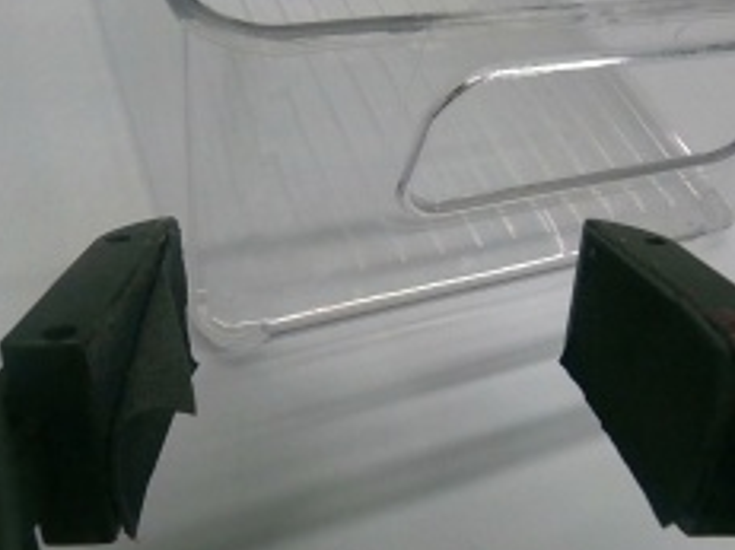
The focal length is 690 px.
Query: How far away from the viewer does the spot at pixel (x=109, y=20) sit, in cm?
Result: 19.3
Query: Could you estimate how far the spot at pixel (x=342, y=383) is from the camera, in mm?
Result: 148
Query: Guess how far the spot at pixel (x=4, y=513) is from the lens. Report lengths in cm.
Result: 5.8
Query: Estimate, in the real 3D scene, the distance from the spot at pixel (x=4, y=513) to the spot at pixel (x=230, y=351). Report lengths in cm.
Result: 8.7
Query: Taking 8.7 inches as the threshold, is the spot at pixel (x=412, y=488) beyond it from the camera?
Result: no
